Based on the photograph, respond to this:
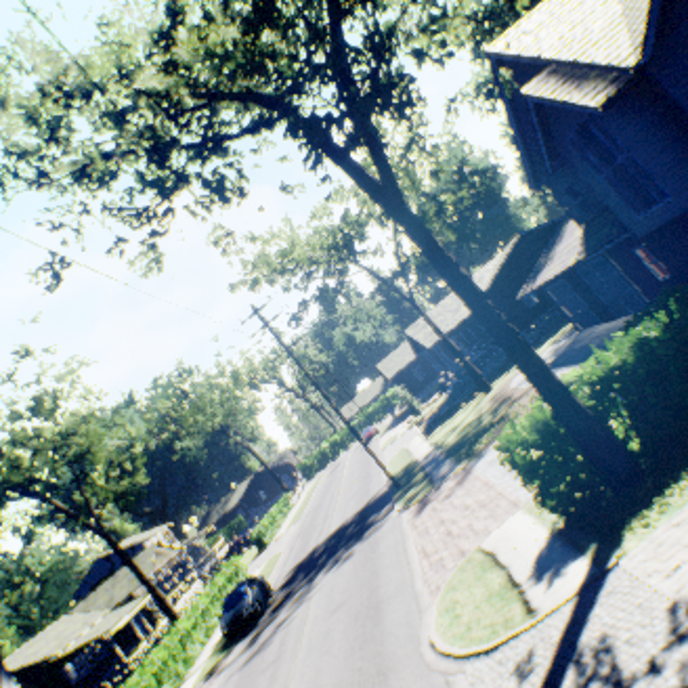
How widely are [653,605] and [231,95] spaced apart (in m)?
13.4

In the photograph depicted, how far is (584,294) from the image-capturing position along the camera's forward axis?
32.7 metres

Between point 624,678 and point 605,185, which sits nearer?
point 624,678

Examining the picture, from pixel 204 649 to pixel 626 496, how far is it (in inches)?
1070

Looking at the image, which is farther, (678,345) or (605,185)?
(605,185)

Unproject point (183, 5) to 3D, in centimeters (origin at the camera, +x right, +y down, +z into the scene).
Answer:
(-362, -765, 1480)

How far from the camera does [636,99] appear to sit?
60.2 ft

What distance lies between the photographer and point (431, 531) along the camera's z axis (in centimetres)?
2167

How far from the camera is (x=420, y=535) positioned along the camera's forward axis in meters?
22.3

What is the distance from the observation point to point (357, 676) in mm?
15291

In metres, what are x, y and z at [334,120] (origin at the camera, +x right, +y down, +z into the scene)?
(-0.18, -4.18, 12.35)

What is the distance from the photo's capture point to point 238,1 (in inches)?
673

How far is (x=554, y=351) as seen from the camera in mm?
37094

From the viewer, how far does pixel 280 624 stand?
86.8 ft

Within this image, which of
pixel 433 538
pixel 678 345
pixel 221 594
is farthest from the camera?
pixel 221 594

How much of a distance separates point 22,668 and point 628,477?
4919cm

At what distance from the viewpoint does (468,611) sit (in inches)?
538

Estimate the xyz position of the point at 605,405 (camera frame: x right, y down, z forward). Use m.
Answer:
(5.33, 1.24, 13.84)

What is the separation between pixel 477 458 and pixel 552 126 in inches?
505

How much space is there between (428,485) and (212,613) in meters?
17.0

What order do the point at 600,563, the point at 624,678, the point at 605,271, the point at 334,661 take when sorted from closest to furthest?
1. the point at 624,678
2. the point at 600,563
3. the point at 334,661
4. the point at 605,271

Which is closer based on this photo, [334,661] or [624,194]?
[334,661]

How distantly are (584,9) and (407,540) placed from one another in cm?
1839
